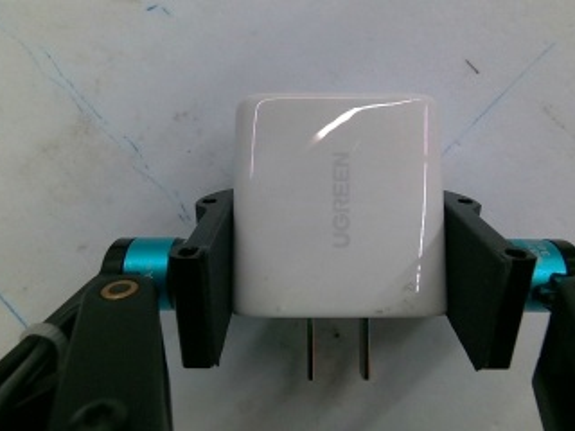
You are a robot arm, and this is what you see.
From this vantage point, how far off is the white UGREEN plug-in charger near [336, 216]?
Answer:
79 mm
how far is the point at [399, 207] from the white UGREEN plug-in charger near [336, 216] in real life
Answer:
13 mm
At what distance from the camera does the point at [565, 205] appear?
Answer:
107 mm
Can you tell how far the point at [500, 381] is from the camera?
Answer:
103 mm
